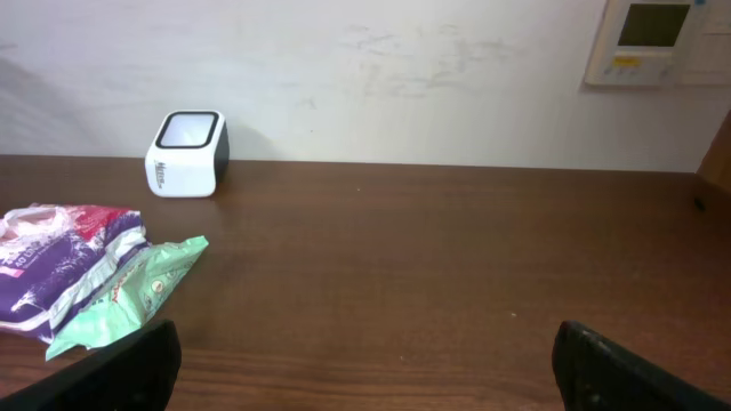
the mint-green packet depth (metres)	0.294
